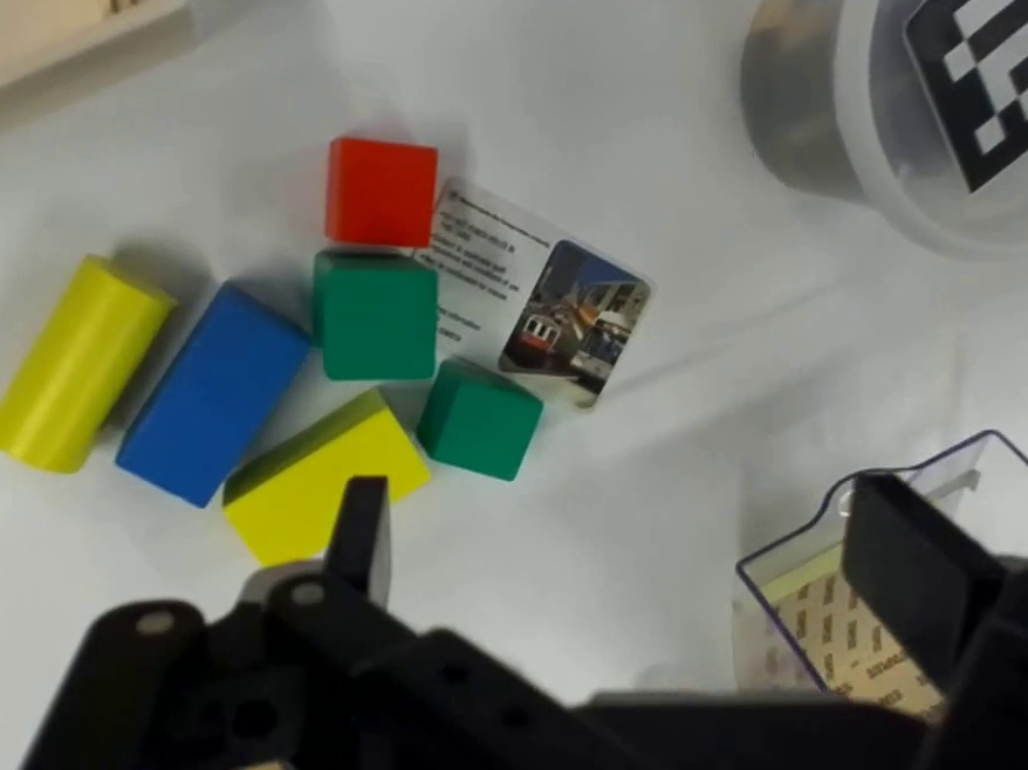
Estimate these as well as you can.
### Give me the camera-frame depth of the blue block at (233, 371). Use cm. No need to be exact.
25 cm

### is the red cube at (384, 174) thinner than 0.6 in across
no

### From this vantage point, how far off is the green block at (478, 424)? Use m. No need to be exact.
0.27 m

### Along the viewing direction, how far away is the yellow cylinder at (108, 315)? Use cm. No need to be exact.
24 cm

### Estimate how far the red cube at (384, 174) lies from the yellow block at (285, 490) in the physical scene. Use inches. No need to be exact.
4 in

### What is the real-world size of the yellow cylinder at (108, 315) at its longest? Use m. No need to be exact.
0.06 m

